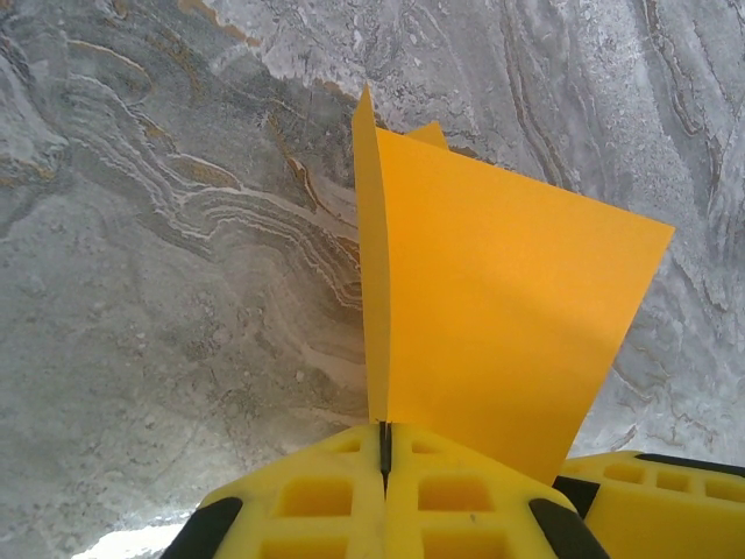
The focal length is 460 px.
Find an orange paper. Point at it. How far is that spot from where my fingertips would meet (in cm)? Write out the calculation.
Where the fingertips would meet: pixel (384, 452), depth ≈ 9.3 cm
Orange paper: pixel (505, 280), depth ≈ 11.1 cm
Ahead = object depth − fingertip depth = 11.1 − 9.3 = 1.8 cm
Right of the fingertips ≈ 3.0 cm
Down from the fingertips ≈ -3.5 cm
Total distance = √(ahead² + right² + down²) = √(1.8² + 3.0² + (-3.5)²) = 4.9 cm
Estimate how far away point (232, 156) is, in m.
0.112
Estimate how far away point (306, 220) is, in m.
0.124
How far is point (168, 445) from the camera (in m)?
0.106
